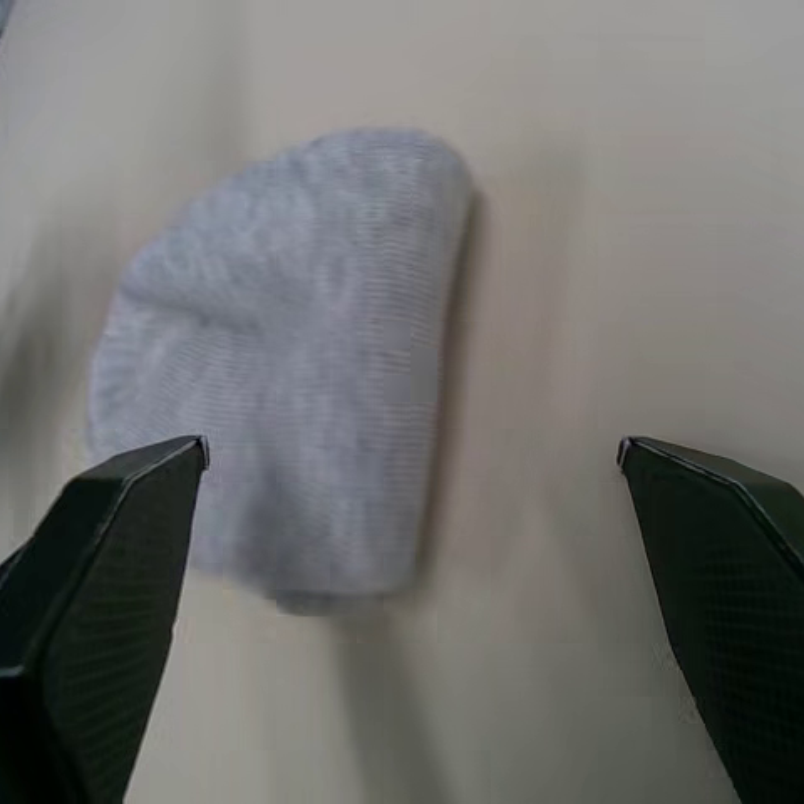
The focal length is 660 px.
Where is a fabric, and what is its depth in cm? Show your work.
Position in the image: (329, 235)
Endpoints: (237, 580), (303, 146)
Size in pixels = √((303 - 237)² + (580 - 146)²) = 439 px
Actual size ≈ 9.0 cm
Depth = focal length × actual size / size in pixels = 660 × 9.0 / 439 = 13.5 cm
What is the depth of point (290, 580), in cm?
12.1
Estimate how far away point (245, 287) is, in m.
0.144
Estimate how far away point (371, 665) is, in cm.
12.8
